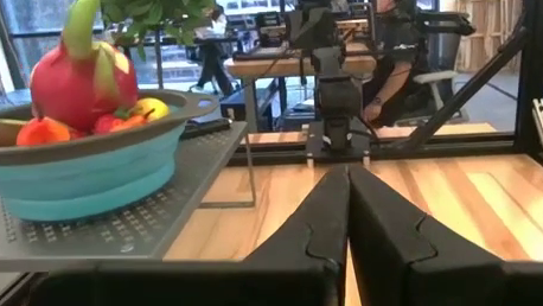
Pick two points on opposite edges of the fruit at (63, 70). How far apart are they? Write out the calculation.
Real span ≈ 7.6 cm
Edges: (29, 85), (114, 50)
Span in pixels = √((114 − 29)² + (85 − 50)²) = 92 px
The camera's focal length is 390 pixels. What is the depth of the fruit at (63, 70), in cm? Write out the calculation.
Depth = focal length × real span ÷ span in pixels = 390 × 7.6 ÷ 92 = 32.2 cm
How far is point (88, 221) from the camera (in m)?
0.32
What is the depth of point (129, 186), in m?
0.32
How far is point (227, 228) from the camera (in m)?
0.55
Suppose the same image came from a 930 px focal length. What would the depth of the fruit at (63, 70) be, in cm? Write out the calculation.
Depth = focal length × real span ÷ span in pixels = 930 × 7.6 ÷ 92 = 76.8 cm
